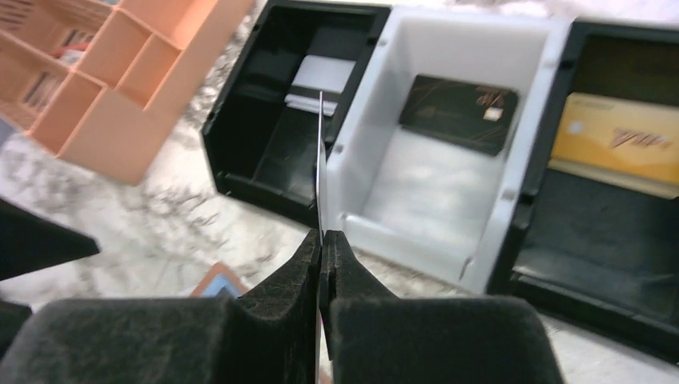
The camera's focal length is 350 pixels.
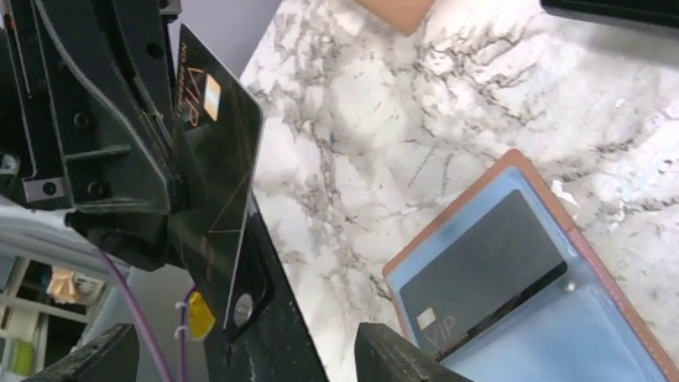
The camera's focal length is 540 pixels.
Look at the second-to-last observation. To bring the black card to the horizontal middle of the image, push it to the left.
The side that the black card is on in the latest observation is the right.
